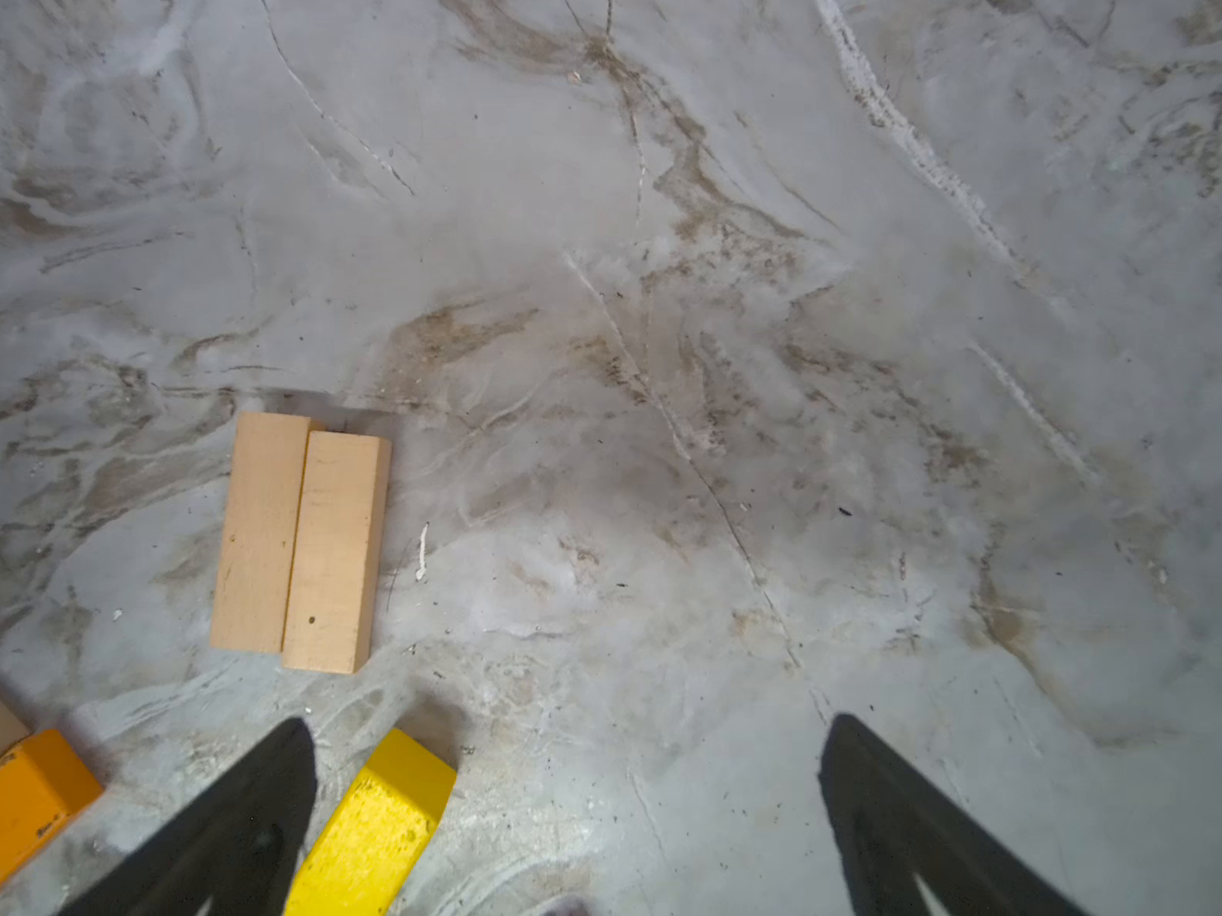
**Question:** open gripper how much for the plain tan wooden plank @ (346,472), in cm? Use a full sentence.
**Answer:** The plain tan wooden plank @ (346,472) measures 2.7 centimeters across.

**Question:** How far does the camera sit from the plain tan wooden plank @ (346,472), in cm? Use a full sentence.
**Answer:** Looking through the camera, the plain tan wooden plank @ (346,472) is about 17.9 centimeters away.

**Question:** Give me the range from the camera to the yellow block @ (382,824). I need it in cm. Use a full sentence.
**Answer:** The camera's distance to the yellow block @ (382,824) comes out to 15.7 centimeters.

